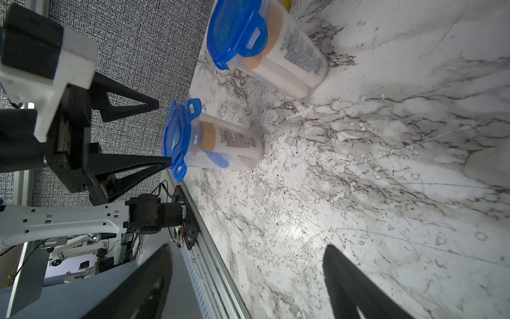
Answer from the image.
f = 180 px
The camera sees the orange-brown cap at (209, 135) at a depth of 9.3 inches.
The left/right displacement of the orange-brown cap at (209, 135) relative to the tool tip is 2.1 inches to the left.
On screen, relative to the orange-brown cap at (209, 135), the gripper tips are lower.
